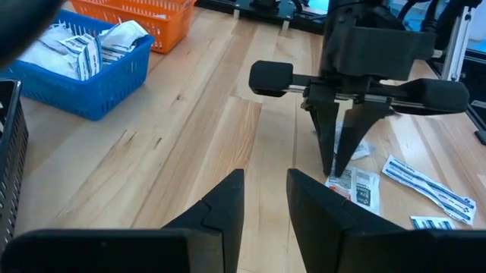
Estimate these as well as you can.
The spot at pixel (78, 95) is 4 centimetres above the table.
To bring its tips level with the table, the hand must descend 11 centimetres.
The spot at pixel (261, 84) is 7 centimetres above the table.
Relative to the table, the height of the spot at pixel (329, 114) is 6 centimetres.
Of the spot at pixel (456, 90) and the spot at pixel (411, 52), the spot at pixel (411, 52) is higher.
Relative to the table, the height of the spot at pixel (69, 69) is 5 centimetres.
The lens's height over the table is 19 centimetres.
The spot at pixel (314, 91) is 7 centimetres above the table.
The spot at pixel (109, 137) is 0 centimetres above the table.
